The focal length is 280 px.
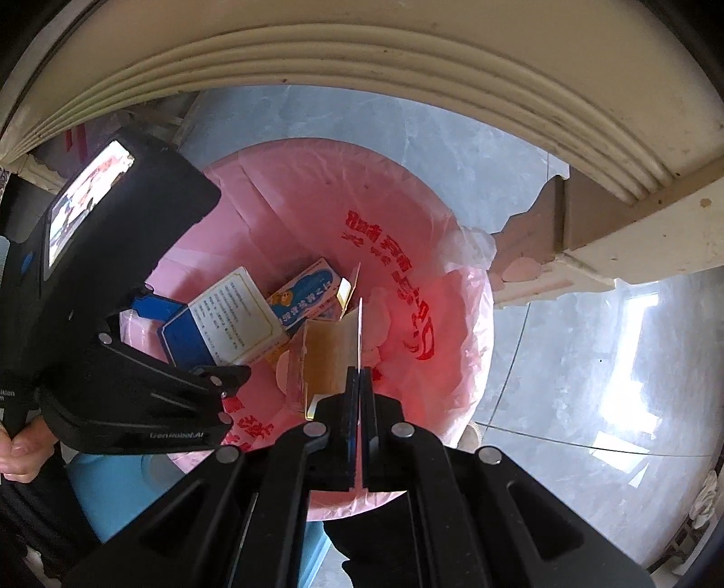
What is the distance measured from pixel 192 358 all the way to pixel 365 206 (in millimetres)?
167

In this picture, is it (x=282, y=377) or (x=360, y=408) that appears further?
(x=282, y=377)

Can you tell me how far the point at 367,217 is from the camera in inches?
8.71

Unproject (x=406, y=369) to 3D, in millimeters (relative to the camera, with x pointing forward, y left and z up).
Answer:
(255, -45, -60)

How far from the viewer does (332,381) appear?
0.142 metres

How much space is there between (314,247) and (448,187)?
26.9cm

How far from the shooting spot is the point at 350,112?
1.484ft

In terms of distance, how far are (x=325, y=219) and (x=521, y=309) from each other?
1.153 ft

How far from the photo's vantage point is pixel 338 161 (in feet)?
0.541

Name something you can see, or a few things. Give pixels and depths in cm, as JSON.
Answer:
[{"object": "bin", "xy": [453, 326], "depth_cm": 16.6}, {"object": "flattened yellowish carton", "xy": [333, 358], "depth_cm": 14.9}]

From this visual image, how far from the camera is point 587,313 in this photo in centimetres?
39.6

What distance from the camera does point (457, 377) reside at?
0.486 feet

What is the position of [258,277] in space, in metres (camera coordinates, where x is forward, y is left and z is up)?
(0.327, 0.124, 0.035)

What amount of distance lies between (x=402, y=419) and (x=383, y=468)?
0.077 ft

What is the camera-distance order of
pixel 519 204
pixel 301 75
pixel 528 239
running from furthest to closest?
pixel 519 204, pixel 528 239, pixel 301 75

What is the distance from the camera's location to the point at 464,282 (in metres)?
0.145

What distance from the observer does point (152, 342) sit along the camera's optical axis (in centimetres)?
17.7

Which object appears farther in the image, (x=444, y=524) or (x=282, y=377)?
(x=282, y=377)
